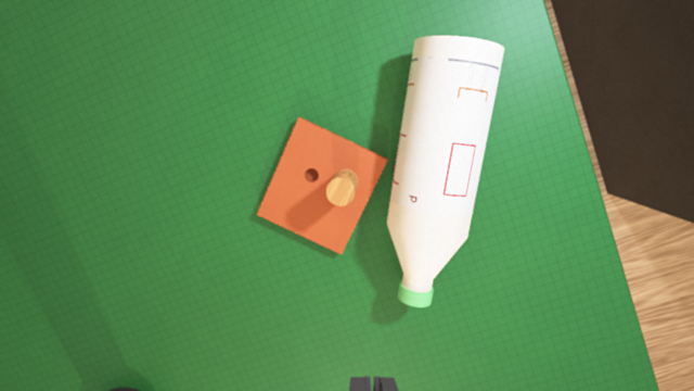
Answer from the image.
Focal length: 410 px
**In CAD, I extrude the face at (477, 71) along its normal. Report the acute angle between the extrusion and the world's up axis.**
20°

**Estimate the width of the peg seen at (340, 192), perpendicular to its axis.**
2.3 centimetres

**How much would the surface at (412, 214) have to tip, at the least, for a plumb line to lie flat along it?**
59°

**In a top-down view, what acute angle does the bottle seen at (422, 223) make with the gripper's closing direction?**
84°

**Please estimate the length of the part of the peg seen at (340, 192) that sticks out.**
5.4 centimetres

